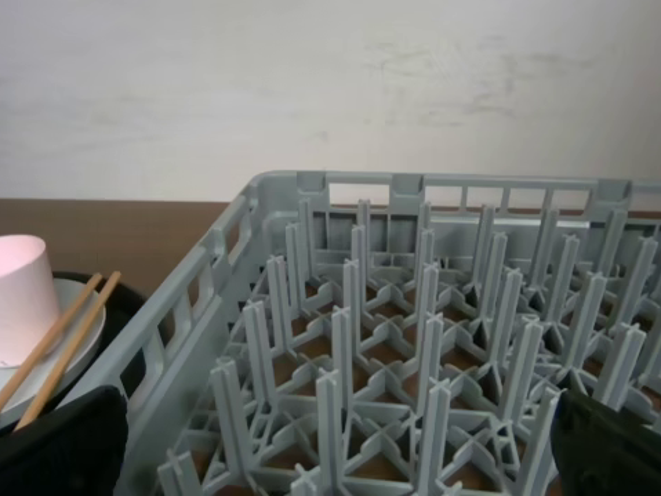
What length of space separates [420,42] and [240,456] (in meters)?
0.479

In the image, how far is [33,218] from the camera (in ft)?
2.057

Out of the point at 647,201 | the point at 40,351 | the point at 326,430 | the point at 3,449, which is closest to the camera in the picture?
the point at 3,449

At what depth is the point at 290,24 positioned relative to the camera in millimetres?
534

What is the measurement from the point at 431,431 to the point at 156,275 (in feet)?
1.173

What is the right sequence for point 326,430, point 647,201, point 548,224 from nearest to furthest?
point 326,430 < point 548,224 < point 647,201

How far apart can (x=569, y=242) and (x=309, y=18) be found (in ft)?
1.274

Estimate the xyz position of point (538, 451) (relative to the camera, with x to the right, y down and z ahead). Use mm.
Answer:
(102, 99, 216)

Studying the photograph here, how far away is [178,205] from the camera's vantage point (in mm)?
650

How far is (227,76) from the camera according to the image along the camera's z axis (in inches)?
22.52

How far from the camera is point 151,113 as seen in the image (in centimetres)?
60.8

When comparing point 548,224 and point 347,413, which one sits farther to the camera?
point 548,224

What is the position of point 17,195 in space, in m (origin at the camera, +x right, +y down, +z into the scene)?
(-0.486, -0.081, 0.696)

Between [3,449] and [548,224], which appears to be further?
[548,224]

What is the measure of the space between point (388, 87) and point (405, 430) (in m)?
0.419

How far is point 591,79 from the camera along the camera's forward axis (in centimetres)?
51.9

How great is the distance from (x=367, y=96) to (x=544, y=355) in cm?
37.4

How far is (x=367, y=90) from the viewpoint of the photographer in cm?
55.8

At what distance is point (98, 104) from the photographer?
610 mm

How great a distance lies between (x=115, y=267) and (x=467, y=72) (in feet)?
1.530

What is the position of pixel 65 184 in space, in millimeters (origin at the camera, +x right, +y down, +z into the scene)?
(-399, -96, 676)

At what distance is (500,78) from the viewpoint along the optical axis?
53.2cm

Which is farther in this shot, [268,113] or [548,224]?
[268,113]
